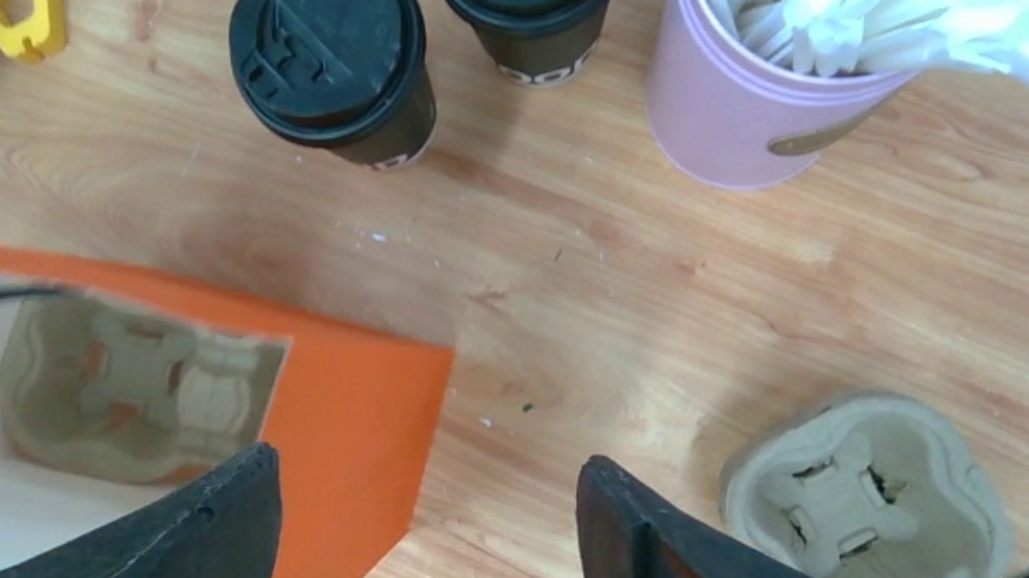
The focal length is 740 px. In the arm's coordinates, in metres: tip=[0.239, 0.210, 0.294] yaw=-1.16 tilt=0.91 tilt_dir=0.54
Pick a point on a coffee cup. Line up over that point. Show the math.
Coffee cup: pixel (530, 6)
Spot straight below the gripper: (528, 414)
Error right in the picture ≈ 0.011 m
Error up in the picture ≈ 0.174 m
Picture right, in the arm's axes = (cos(yaw), sin(yaw)) = (cos(-1.16), sin(-1.16)) = (0.399, -0.917)
Picture up, in the arm's axes = (-sin(yaw), cos(yaw)) = (0.917, 0.399)
Move = error right × picture right + error up × picture up = 0.011 × (0.399, -0.917) + 0.174 × (0.917, 0.399) = (0.164, 0.059) m
Goal = tip + move = (0.239, 0.210) + (0.164, 0.059) = (0.403, 0.269) m
Length of the move = √(0.164² + 0.059²) = 0.174 m
Lined up before moving (within 0.02 m)? 0.174 ≥ 0.02, so no
